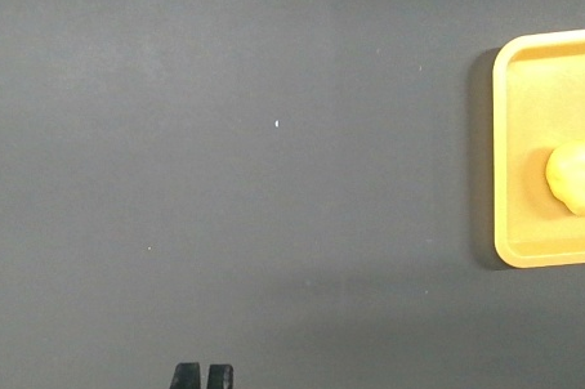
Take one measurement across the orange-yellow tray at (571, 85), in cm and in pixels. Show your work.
Actual span ≈ 26.3 cm
Opposite edges: (568, 31), (568, 263)
Apparent span = 263 - 31 = 232 px
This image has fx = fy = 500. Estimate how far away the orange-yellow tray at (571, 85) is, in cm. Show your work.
Depth = focal length * actual span / apparent span = 500 * 26.3 / 232 = 56.7 cm
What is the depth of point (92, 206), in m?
0.62
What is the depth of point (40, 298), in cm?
64.0
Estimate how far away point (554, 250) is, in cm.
59.4
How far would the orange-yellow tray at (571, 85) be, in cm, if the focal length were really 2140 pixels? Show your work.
Depth = focal length * actual span / apparent span = 2140 * 26.3 / 232 = 242.6 cm
